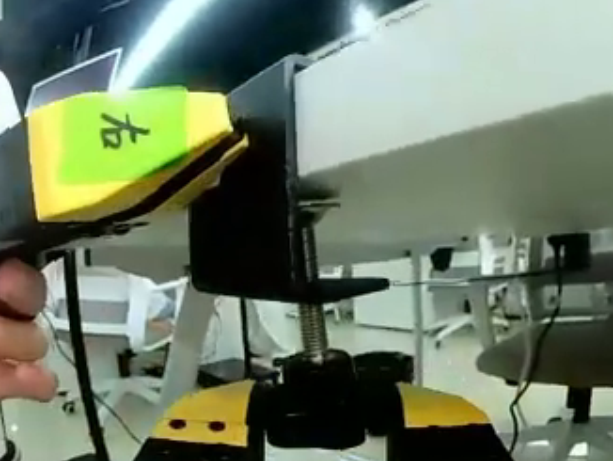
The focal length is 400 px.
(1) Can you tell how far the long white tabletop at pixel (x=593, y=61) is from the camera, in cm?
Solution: 4.0 centimetres
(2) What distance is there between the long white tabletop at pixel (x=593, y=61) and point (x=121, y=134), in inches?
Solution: 3.5 inches
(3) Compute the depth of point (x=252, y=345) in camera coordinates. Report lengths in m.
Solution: 2.247 metres
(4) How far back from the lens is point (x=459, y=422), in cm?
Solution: 8.0 centimetres
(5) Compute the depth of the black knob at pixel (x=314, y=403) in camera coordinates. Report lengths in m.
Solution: 0.098 metres
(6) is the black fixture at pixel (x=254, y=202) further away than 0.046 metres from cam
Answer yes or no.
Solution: yes
